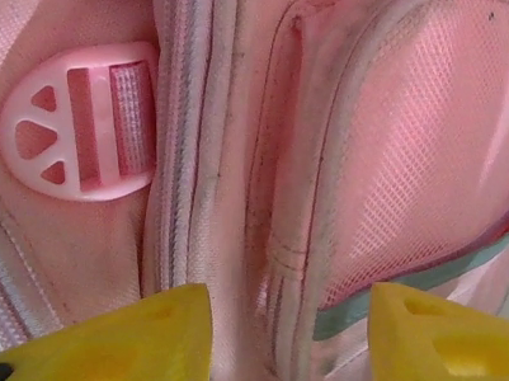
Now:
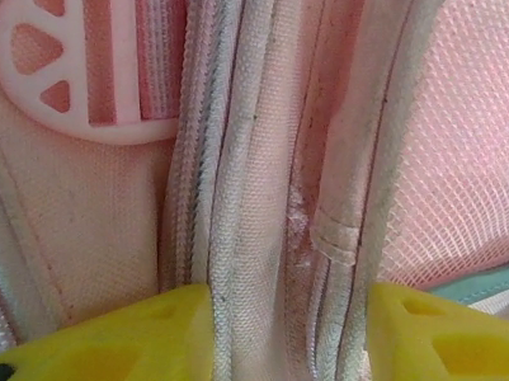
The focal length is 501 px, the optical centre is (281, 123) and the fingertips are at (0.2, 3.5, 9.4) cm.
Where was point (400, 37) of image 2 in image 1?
[331, 112]
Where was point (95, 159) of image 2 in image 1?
[88, 215]
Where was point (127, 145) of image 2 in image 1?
[111, 199]
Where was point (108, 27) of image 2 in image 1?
[90, 111]
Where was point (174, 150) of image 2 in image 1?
[149, 197]
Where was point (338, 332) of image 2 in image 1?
[292, 330]
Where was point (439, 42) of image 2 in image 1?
[362, 108]
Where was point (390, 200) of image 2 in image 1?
[329, 230]
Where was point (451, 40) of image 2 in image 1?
[371, 104]
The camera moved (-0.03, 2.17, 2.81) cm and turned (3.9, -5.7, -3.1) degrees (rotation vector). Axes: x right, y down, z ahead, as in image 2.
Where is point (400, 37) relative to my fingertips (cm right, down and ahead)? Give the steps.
Same point in image 1: (331, 112)
Lens distortion: small
Corrected for the turn = (331, 112) rotated by (-3.9, 5.7, 3.1) degrees = (382, 150)
Disparity in y = 150 - 37 = 113 px
Pixels from centre = 150 - 123 = 27 px
Depth = (focal length × move down - pixels from centre × move ahead) / disparity = (501 × 2.17 - 27 × 2.81) / 113 = (1087.17 - 75.87) / 113 = 1011.3 / 113 = 8.9 cm
Right of the camera = (x - centre x) × depth / focal length = (400 - 281) × 8.9 / 501 = 2.1 cm
Down from the camera = (y - centre y) × depth / focal length = (37 - 123) × 8.9 / 501 = -1.5 cm
Offset = (right, down, depth) - fingertips = (2.1, -1.5, 8.9) - (0.2, 3.5, 9.4) = (1.9, -5.0, -0.5) cm
Between the fingers? no
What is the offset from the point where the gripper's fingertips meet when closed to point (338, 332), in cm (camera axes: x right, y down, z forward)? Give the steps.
Same point in image 1: (292, 330)
Lens distortion: small
Corrected for the turn = (292, 330) rotated by (-3.9, 5.7, 3.1) degrees = (331, 374)
Disparity in y = 374 - 332 = 42 px
Pixels from centre = 374 - 123 = 251 px
Depth = (focal length × move down - pixels from centre × move ahead) / disparity = (501 × 2.17 - 251 × 2.81) / 42 = (1087.17 - 705.31) / 42 = 381.86 / 42 = 9.1 cm
Right of the camera = (x - centre x) × depth / focal length = (338 - 281) × 9.1 / 501 = 1.0 cm
Down from the camera = (y - centre y) × depth / focal length = (332 - 123) × 9.1 / 501 = 3.8 cm
Offset = (right, down, depth) - fingertips = (1.0, 3.8, 9.1) - (0.2, 3.5, 9.4) = (0.8, 0.3, -0.3) cm
Between the fingers? yes
